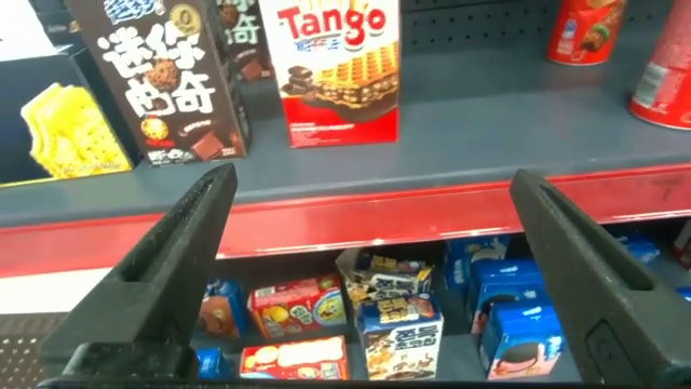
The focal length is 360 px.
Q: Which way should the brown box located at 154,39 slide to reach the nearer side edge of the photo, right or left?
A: left
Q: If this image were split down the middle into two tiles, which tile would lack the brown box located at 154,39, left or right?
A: right
